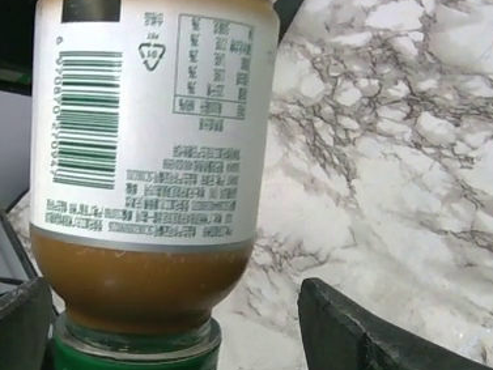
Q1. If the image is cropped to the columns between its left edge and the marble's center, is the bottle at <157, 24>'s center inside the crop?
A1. Yes.

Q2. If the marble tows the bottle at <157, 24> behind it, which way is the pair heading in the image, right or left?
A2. Right.

